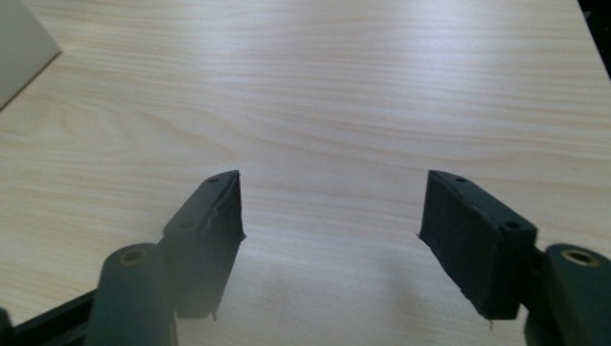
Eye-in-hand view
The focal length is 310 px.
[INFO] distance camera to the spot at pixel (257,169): 15.9 centimeters
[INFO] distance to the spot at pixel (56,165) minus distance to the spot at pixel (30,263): 2.9 centimeters
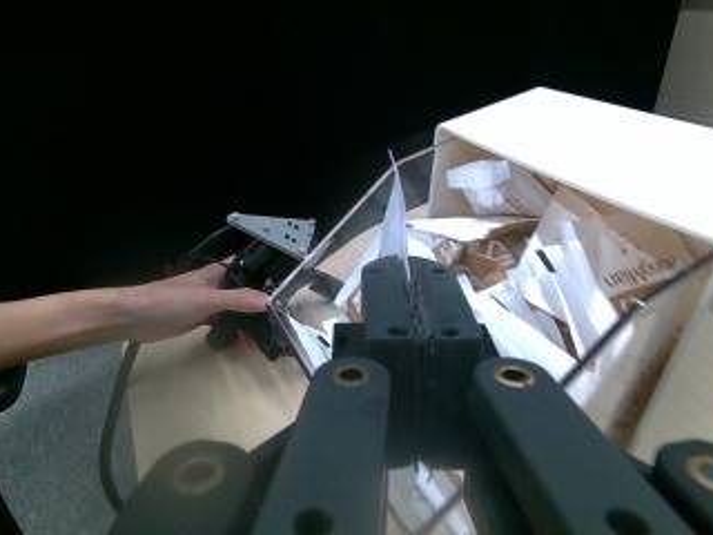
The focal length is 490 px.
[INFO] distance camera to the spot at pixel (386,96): 78.7 centimeters
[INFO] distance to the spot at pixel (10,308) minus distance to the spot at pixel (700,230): 27.3 centimeters
